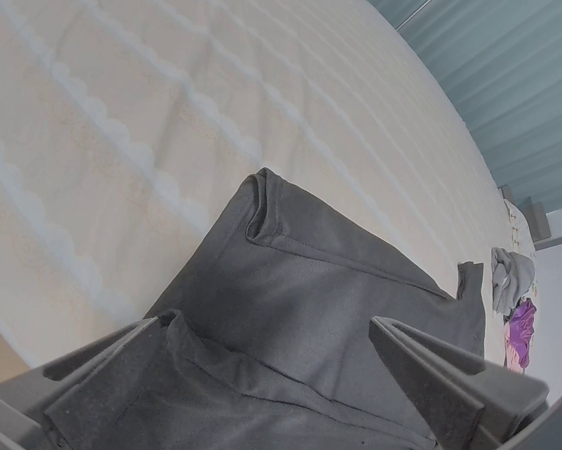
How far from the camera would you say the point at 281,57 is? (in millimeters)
248 millimeters.
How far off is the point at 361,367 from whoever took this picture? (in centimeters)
19.2 centimeters.
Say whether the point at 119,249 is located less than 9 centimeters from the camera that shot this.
No.
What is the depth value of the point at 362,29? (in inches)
19.2 inches.
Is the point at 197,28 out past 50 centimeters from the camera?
No.
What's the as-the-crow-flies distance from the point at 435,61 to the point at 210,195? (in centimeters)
159.3 centimeters.
